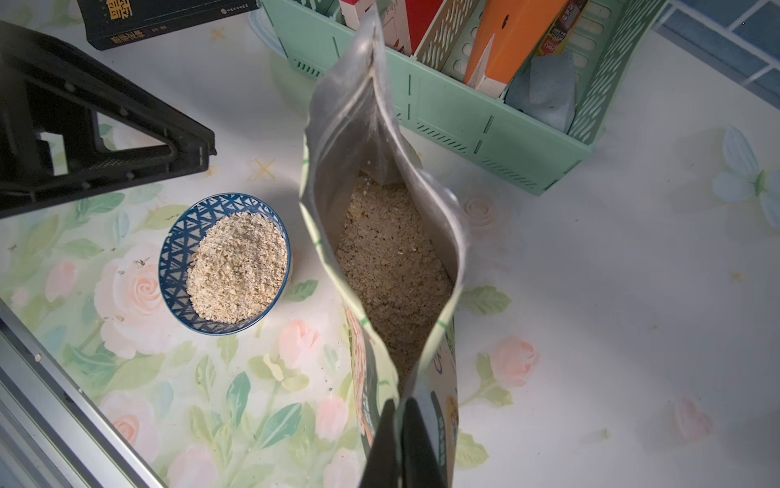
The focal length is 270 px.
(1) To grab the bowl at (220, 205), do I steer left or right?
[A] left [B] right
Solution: A
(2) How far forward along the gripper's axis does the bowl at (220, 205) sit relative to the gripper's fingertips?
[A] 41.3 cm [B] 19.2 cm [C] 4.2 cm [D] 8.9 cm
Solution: B
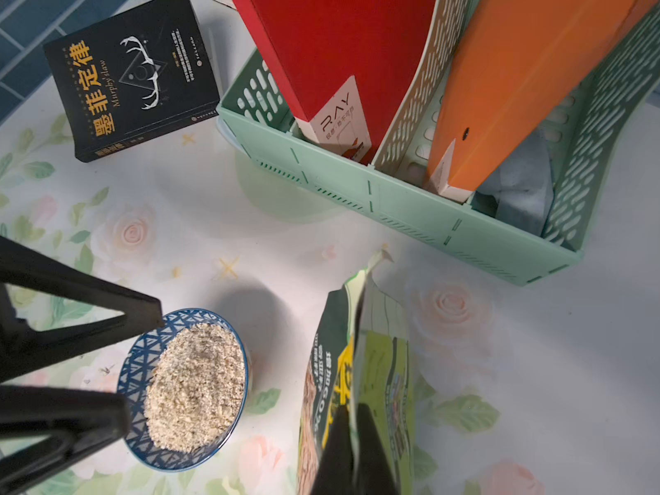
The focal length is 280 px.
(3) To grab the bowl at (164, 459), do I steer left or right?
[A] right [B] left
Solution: B
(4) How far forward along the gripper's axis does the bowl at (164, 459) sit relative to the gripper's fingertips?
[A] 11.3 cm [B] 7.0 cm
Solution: B
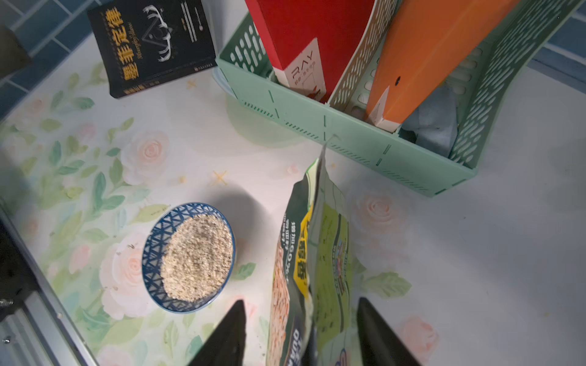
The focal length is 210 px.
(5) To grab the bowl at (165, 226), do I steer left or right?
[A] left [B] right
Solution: A
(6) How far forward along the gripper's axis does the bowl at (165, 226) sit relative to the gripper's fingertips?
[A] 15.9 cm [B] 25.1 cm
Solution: A
